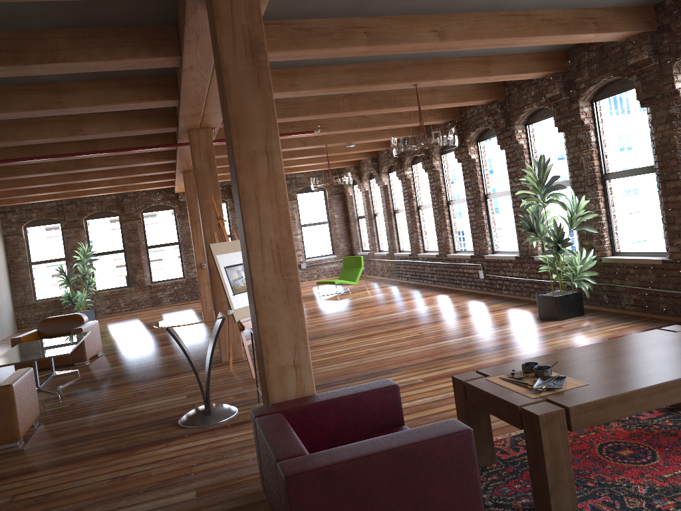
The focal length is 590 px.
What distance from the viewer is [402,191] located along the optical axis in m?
13.5

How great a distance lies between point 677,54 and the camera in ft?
19.7

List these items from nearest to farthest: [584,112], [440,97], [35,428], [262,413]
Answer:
[262,413], [35,428], [584,112], [440,97]

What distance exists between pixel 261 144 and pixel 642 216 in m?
5.37

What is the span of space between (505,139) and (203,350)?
562 cm

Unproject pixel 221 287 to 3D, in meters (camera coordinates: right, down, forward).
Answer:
(-1.56, 0.78, 7.74)

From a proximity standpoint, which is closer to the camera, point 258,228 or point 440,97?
point 258,228

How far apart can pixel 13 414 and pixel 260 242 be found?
3456 mm

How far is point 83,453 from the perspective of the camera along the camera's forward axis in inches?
192

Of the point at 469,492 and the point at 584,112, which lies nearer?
the point at 469,492

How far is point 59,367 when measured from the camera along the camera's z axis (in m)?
9.10

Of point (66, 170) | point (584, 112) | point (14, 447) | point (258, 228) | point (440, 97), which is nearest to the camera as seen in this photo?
point (258, 228)

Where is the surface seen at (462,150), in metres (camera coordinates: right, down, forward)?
(2.17, -1.39, 10.49)

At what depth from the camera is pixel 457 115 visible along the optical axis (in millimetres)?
10402

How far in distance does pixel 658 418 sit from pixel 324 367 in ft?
11.9

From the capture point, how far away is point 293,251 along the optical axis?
3548 millimetres

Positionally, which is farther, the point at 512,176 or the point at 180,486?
the point at 512,176

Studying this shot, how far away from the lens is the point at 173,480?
403 centimetres

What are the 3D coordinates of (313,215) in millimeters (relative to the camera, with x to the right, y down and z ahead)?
(-814, -393, 17805)

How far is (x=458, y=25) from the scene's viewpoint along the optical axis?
218 inches

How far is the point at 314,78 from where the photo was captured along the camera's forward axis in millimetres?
6662

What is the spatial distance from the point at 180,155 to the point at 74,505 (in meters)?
6.68

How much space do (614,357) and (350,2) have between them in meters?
3.37
